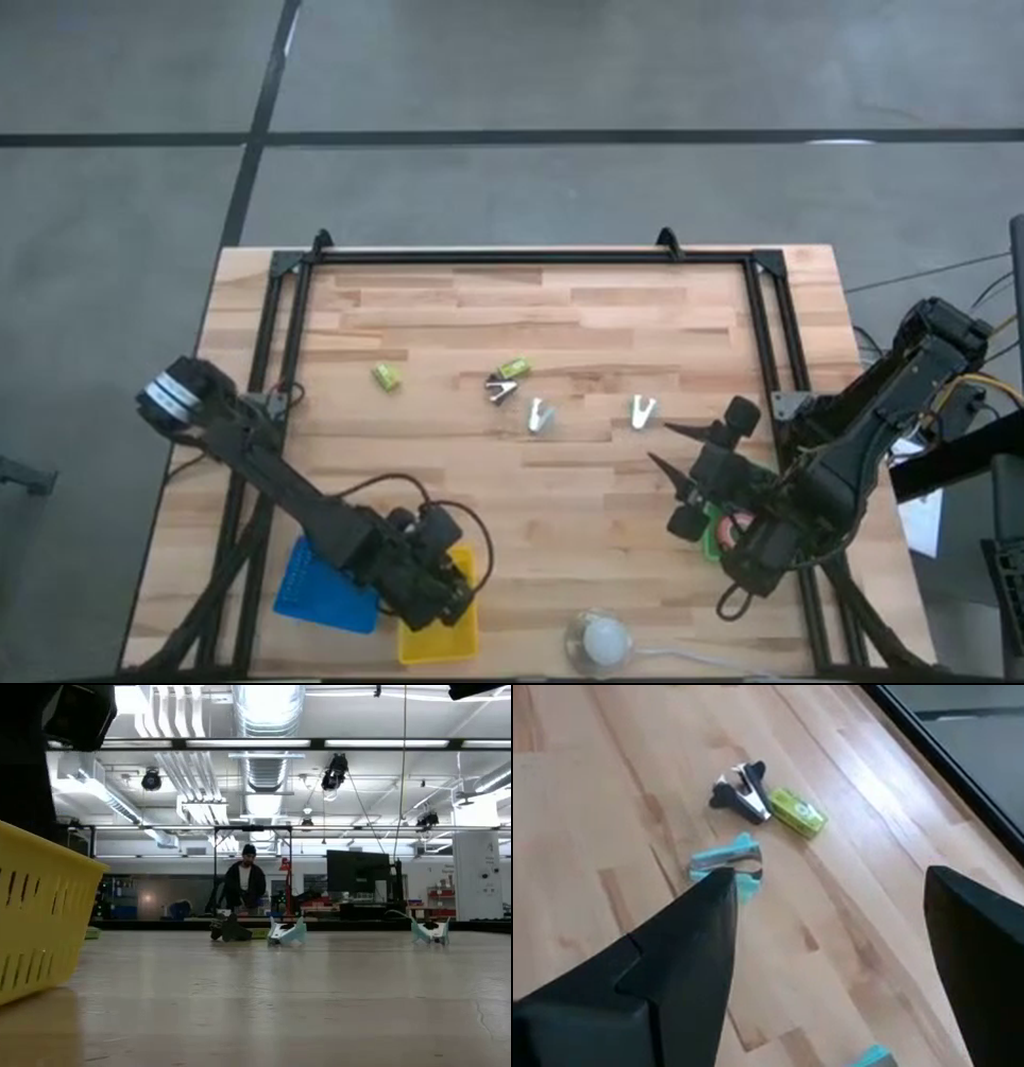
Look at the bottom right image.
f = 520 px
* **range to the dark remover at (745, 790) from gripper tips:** 0.352 metres
